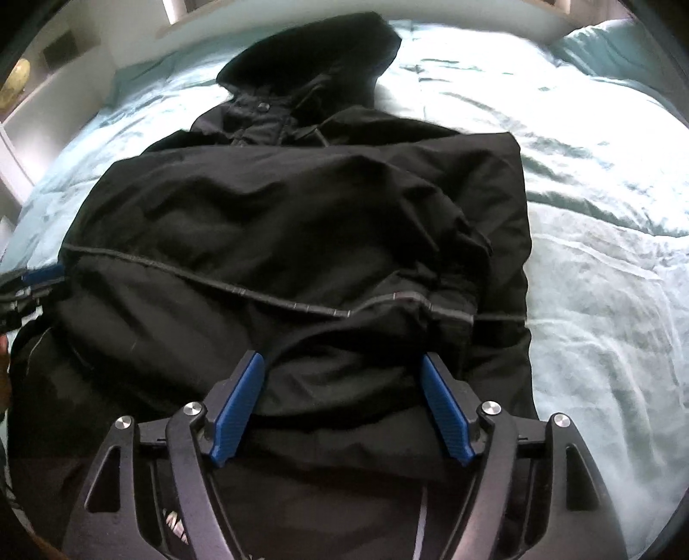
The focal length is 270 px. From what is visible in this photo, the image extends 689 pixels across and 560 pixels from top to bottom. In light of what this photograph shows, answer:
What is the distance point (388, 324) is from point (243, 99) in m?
0.297

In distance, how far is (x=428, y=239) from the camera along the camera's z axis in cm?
11.6

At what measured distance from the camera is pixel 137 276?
4.84 inches

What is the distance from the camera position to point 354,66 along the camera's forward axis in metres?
0.201

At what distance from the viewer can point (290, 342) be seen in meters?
0.110

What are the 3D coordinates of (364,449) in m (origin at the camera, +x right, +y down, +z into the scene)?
(0.008, 0.067, 0.094)

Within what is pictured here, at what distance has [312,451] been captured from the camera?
9.5 cm

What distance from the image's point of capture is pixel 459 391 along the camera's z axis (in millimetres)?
80

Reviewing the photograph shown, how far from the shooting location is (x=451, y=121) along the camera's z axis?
0.231 meters

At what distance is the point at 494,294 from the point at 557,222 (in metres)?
0.124

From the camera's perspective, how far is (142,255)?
0.430 ft

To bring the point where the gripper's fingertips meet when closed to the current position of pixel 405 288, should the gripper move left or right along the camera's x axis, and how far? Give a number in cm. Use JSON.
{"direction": "right", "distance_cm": 2.4}

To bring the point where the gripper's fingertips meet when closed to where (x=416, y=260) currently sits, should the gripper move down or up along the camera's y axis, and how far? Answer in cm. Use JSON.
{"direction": "up", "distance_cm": 4.9}

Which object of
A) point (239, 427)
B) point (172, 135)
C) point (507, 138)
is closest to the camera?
point (239, 427)

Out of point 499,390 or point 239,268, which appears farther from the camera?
point 239,268

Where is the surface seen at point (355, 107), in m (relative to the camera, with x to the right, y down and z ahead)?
(0.010, -0.167, 0.206)

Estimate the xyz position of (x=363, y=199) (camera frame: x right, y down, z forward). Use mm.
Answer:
(9, -44, 127)

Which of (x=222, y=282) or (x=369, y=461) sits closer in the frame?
(x=369, y=461)

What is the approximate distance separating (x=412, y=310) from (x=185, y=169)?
0.556 ft

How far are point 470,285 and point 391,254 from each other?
0.041 meters

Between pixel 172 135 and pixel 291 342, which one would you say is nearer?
pixel 291 342

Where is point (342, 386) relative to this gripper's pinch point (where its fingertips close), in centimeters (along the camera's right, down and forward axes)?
(-0.2, 0.4, -2.8)

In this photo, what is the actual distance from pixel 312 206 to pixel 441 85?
0.332 metres

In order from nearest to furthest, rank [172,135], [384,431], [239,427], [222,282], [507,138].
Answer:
[239,427] < [384,431] < [222,282] < [507,138] < [172,135]

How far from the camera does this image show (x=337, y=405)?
0.317ft

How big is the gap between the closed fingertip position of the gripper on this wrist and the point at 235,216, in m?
0.095

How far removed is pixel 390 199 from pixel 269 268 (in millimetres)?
67
